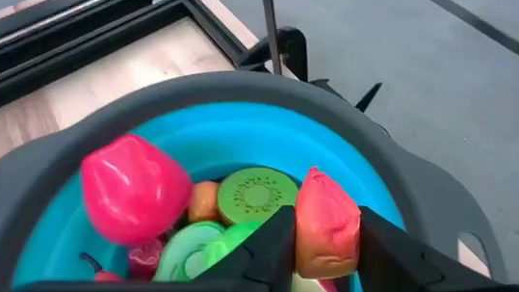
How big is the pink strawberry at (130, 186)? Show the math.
True size ≈ 5.4 cm
Endpoints: (103, 147), (163, 233)
Size in pixels = sqrt((163 - 103)^2 + (233 - 147)^2) = 105 px
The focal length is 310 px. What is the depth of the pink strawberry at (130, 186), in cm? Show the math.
Depth = focal length * true size / size in pixels = 310 * 5.4 / 105 = 15.9 cm
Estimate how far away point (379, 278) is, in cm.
7.8
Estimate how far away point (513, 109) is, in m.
1.34
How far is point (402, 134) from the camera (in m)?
1.31
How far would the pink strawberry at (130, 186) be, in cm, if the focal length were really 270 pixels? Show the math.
Depth = focal length * true size / size in pixels = 270 * 5.4 / 105 = 13.9 cm
